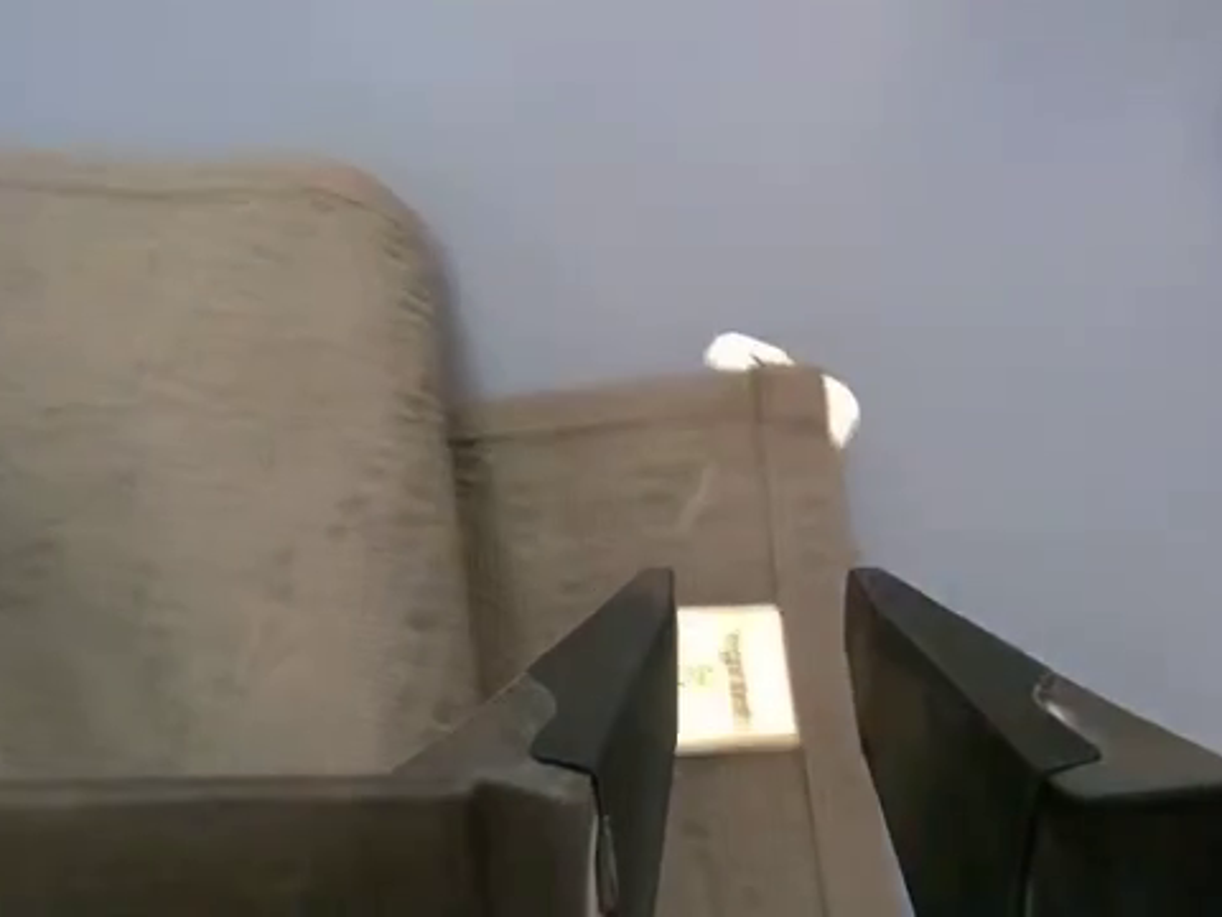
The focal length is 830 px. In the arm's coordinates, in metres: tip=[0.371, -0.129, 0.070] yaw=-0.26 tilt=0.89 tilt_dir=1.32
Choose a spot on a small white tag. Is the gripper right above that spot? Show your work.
Small white tag: at (734, 681)
Spot straight below the gripper: (743, 714)
Error right in the picture ≈ -0.002 m
Error up in the picture ≈ 0.007 m
Picture right, in the arm's axes = (cos(yaw), sin(yaw)) = (cos(-0.26), sin(-0.26)) = (0.966, -0.257)
Picture up, in the arm's axes = (-sin(yaw), cos(yaw)) = (0.257, 0.966)
Move = error right × picture right + error up × picture up = -0.002 × (0.966, -0.257) + 0.007 × (0.257, 0.966) = (0.000, 0.007) m
Goal = tip + move = (0.371, -0.129) + (0.000, 0.007) = (0.371, -0.122) m
Length of the move = √(0.000² + 0.007²) = 0.007 m
Lined up (within 0.02 m)? 0.007 < 0.02, so yes
